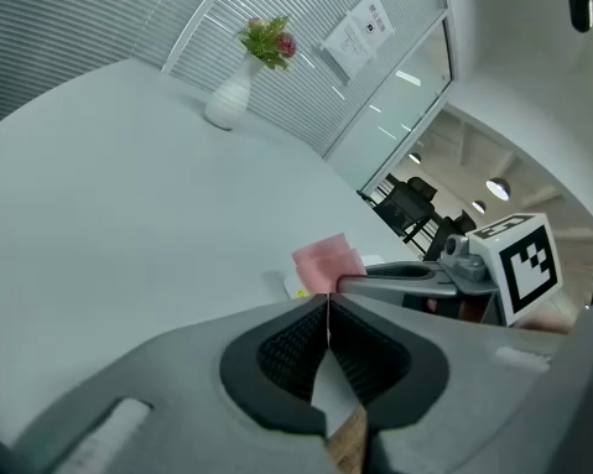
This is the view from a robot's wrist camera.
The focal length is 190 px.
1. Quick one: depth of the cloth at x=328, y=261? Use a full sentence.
The distance between the lens and the cloth at x=328, y=261 is 179 mm.
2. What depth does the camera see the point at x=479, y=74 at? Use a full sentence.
The depth of the point at x=479, y=74 is 1032 mm.
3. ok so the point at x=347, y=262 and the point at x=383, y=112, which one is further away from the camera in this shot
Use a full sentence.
For the point at x=347, y=262 versus the point at x=383, y=112, the deeper object is the point at x=383, y=112.
